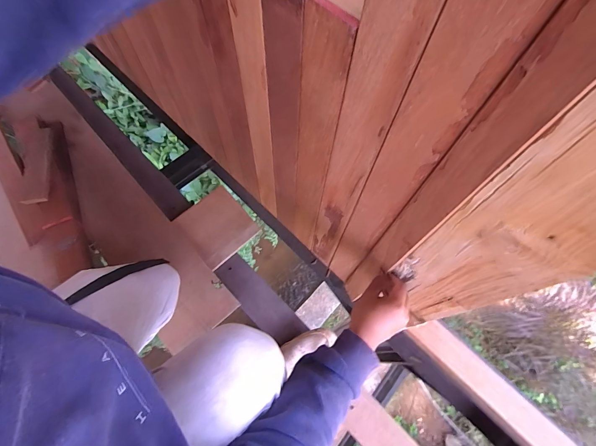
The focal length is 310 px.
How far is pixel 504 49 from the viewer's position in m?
0.21

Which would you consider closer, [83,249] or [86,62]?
[83,249]

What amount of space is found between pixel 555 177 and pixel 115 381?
14.93 inches

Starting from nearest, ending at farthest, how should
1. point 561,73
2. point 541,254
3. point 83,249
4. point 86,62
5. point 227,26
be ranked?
point 561,73, point 541,254, point 227,26, point 83,249, point 86,62

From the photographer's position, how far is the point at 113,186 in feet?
3.38

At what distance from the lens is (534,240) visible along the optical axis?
0.921ft

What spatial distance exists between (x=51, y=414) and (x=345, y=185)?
411mm

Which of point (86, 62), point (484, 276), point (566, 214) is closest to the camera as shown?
point (566, 214)

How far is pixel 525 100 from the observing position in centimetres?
21.5

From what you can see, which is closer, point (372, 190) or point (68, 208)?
point (372, 190)

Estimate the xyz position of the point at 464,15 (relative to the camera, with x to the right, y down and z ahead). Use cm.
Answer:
(11.6, -14.5, 21.8)

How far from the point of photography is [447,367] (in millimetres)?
728

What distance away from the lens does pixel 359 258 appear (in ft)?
2.11

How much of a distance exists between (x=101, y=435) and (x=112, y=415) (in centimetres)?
1.8

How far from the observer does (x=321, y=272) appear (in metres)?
1.06

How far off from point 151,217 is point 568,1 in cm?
96.2

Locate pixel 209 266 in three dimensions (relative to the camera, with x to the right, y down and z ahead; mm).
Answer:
(-239, 119, 849)

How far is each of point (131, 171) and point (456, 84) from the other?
1059mm

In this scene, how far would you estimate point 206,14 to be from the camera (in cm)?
44.6

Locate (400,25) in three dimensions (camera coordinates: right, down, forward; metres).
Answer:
(0.082, -0.160, 0.253)

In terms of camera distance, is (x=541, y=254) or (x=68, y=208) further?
(x=68, y=208)

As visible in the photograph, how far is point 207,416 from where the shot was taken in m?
0.36

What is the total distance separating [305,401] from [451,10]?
446 mm
